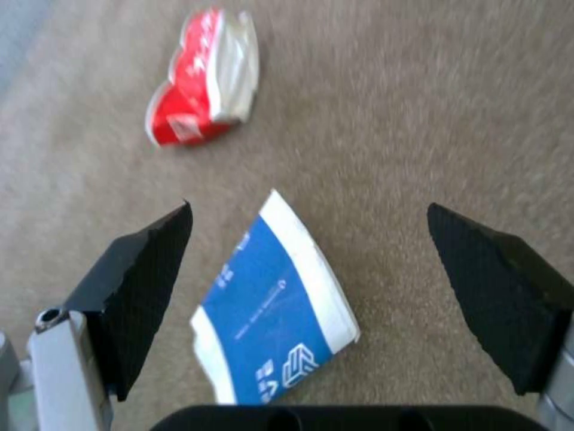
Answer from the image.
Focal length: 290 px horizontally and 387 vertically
Looking at the cup @ (278, 304) and the spot at pixel (169, 202), what sits nearer the lens is the cup @ (278, 304).
From the viewpoint of this photo, the spot at pixel (488, 173) is 20.3 cm away.
A string stretched from the cup @ (278, 304) to the spot at pixel (169, 202) would measure 17.8 cm.
The camera's distance to the spot at pixel (362, 258) comes out to 21.8 cm.
